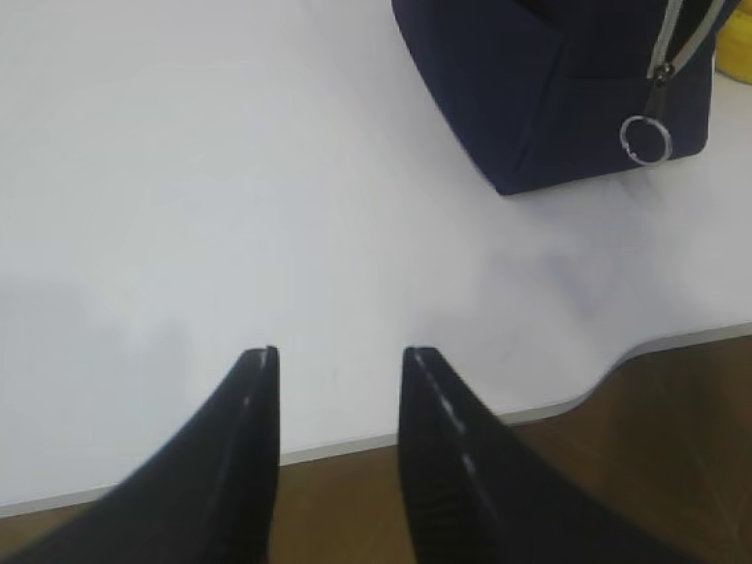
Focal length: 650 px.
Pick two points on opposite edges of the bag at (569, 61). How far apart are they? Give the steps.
Actual size ≈ 19.1 cm
Edges: (414, 61), (712, 61)
Size in the image = 712 - 414 = 298 px
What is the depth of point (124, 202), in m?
0.43
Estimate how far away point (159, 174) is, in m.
0.45
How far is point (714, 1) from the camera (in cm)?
32.1
